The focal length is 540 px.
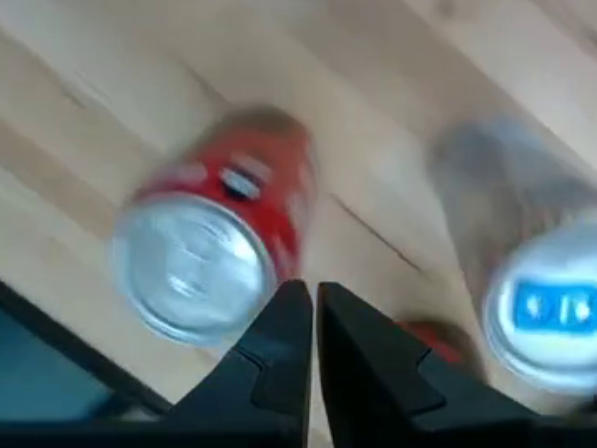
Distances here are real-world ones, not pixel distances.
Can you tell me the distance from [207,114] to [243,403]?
233 mm

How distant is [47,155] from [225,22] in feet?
0.421

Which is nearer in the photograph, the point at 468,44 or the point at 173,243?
the point at 173,243

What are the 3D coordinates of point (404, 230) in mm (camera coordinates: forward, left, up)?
(292, -56, -3)

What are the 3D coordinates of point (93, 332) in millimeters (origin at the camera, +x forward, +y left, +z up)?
(342, 132, -69)

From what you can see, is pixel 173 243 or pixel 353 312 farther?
pixel 173 243

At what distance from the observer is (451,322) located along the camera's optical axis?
308 mm

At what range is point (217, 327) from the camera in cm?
18.3

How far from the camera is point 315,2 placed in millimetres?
250

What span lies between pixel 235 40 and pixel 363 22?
62mm

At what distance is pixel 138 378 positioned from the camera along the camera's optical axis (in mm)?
351

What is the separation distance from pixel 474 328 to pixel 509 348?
0.515ft

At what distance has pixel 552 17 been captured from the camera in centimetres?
24.1

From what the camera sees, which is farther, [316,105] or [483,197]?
[316,105]

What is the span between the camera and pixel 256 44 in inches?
10.25

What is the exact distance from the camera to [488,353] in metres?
0.311

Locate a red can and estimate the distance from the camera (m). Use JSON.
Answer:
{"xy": [217, 247], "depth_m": 0.172}

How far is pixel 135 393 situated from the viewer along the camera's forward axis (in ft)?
1.122

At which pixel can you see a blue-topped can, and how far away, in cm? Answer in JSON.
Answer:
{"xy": [567, 297], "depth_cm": 15.0}
